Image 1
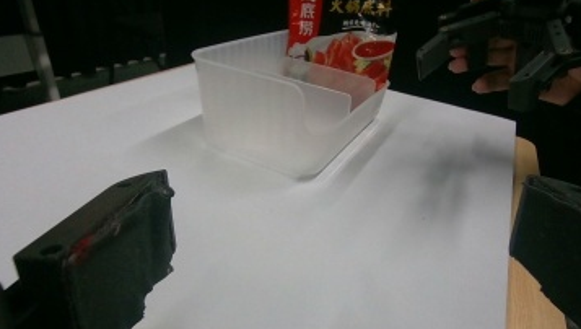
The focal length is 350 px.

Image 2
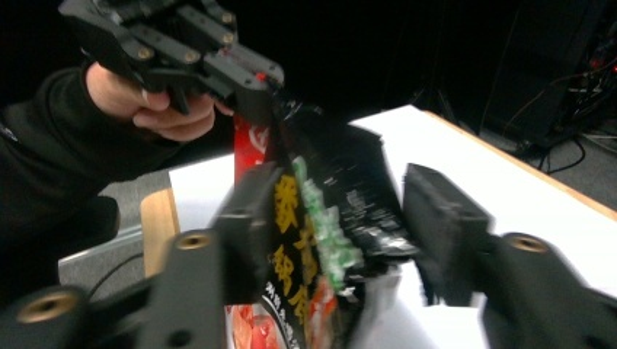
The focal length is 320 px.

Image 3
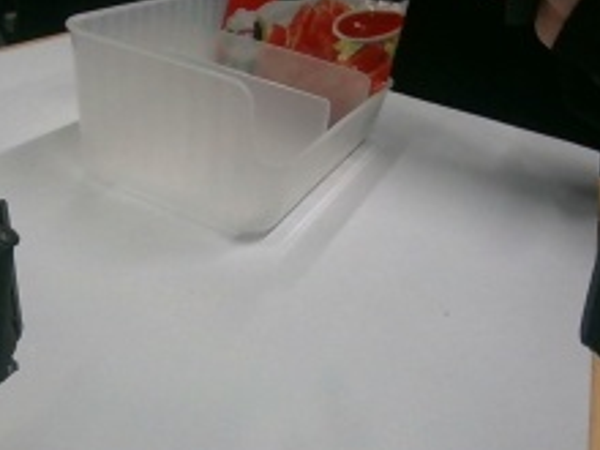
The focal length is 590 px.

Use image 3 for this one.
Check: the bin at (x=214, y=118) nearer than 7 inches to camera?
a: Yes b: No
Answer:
b
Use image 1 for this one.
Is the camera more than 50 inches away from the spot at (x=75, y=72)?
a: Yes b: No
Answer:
a
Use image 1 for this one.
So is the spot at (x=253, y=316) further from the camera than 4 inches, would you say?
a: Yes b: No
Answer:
a
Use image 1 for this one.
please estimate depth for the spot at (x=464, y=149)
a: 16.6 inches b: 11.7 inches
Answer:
a
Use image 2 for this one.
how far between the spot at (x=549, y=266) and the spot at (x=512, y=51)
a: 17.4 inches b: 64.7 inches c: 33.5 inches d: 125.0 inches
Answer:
b
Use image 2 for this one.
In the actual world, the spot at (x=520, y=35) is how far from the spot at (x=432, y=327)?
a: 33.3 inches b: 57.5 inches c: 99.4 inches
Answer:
b
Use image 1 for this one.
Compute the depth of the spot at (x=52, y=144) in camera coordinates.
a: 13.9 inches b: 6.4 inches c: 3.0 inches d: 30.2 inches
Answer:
a
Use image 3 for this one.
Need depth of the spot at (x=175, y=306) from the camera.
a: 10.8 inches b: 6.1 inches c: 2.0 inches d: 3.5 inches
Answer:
a
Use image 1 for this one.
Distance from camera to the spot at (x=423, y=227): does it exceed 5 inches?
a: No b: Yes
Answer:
b
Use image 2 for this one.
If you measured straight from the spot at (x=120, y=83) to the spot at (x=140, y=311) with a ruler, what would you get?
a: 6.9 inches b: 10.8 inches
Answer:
a
